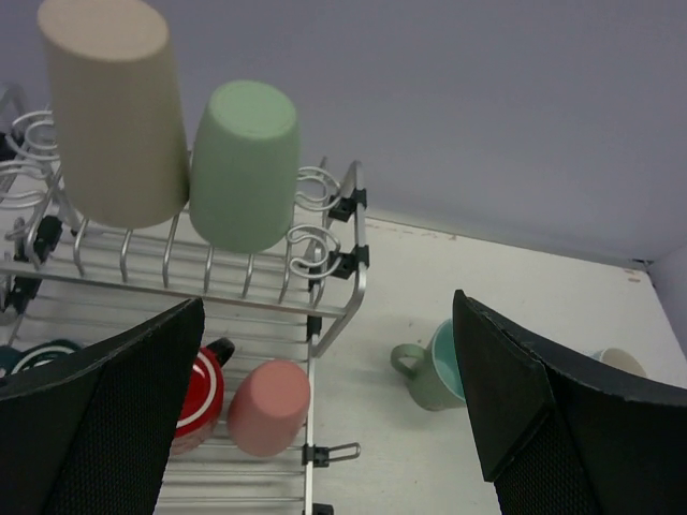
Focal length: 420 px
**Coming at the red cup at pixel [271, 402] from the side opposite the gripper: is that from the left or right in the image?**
Left.

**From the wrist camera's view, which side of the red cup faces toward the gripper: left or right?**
Right.

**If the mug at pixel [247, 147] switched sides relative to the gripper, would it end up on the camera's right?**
Yes.

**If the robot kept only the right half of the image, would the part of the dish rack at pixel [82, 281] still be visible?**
No.

